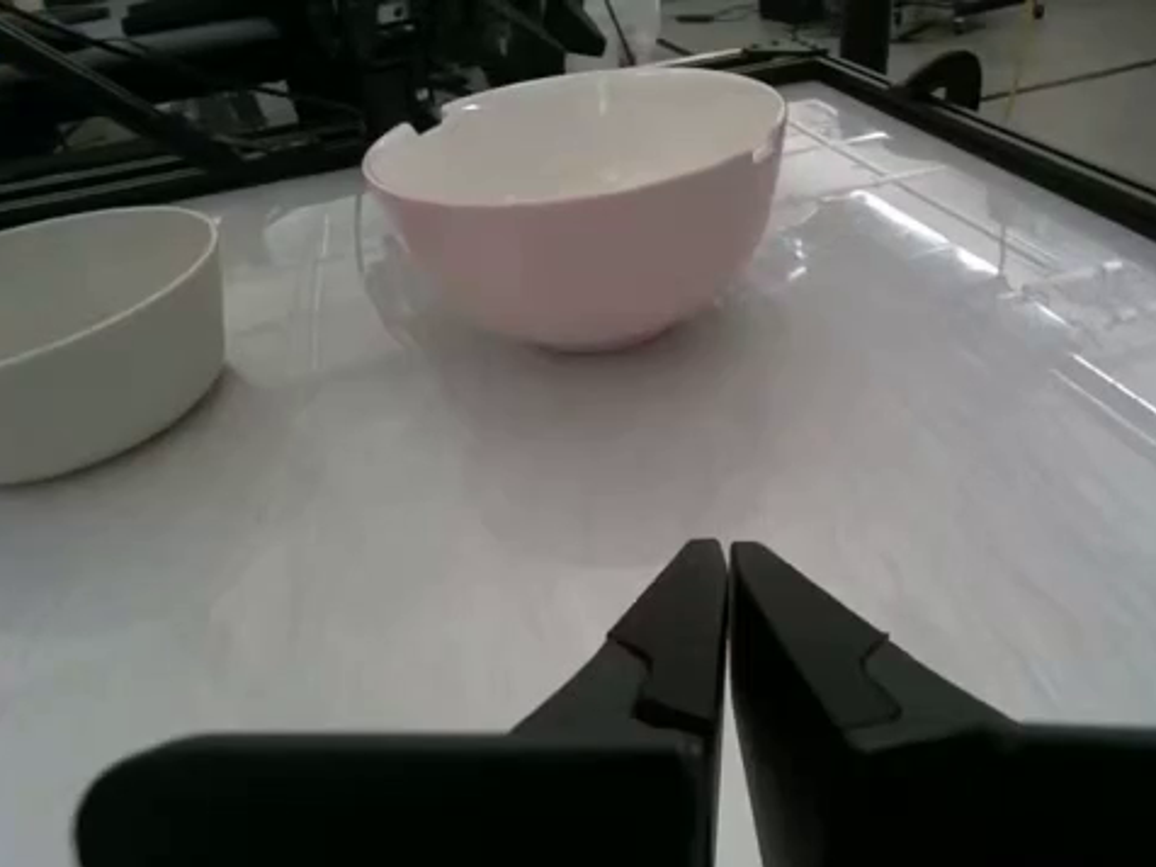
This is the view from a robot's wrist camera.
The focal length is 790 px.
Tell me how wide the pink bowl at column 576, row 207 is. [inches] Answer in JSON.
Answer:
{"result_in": 6.4}
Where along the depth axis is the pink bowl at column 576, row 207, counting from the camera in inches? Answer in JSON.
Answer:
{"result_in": 11.3}
